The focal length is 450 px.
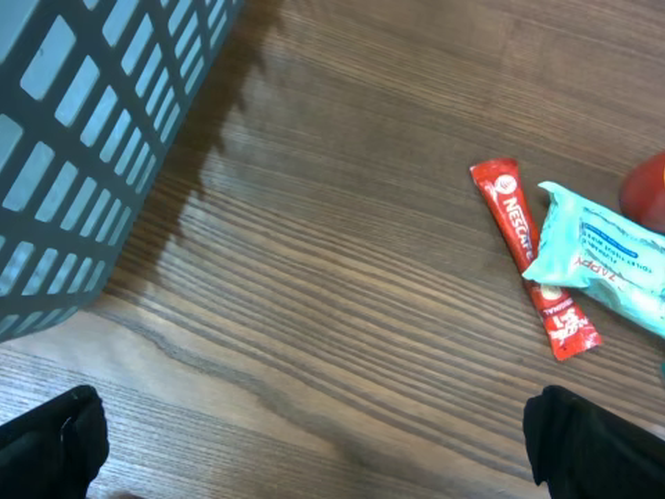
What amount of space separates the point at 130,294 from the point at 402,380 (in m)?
0.200

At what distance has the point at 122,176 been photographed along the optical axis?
260 mm

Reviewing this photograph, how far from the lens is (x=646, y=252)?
1.033 ft

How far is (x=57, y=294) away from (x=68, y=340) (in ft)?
0.272

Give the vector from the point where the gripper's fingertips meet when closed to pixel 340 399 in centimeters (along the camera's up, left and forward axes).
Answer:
(-7.0, -0.8, 21.7)

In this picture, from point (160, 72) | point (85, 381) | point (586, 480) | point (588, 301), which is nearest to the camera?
point (586, 480)

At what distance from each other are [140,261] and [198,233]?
4.5 centimetres

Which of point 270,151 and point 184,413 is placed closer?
point 184,413

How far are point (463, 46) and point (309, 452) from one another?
0.329 m

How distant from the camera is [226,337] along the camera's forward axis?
313 mm

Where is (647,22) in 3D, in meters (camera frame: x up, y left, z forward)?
(0.189, -0.263, 0.377)

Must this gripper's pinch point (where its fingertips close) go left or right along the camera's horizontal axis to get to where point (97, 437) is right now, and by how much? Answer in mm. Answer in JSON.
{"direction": "left", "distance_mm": 46}

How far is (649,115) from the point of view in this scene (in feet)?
1.192

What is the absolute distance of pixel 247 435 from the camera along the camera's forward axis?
304mm

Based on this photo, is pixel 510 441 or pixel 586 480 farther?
pixel 510 441

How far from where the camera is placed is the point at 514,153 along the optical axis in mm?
350

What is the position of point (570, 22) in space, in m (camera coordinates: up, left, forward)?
(0.187, -0.196, 0.372)

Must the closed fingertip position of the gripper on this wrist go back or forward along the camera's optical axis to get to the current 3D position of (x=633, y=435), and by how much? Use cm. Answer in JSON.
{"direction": "back", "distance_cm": 2.4}

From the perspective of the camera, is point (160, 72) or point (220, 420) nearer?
point (160, 72)

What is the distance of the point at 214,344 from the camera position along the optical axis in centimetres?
31.2

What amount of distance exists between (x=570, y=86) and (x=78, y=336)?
1.368ft

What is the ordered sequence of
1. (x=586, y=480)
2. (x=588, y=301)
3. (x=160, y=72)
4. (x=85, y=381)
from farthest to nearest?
(x=588, y=301) > (x=85, y=381) > (x=160, y=72) > (x=586, y=480)

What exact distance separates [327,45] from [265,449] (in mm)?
304

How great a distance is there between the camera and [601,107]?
14.24 inches

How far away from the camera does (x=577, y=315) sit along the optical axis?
1.054ft

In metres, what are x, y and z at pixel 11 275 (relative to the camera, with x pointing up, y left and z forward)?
(-0.011, 0.137, 0.188)

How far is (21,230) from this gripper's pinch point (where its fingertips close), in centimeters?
15.7
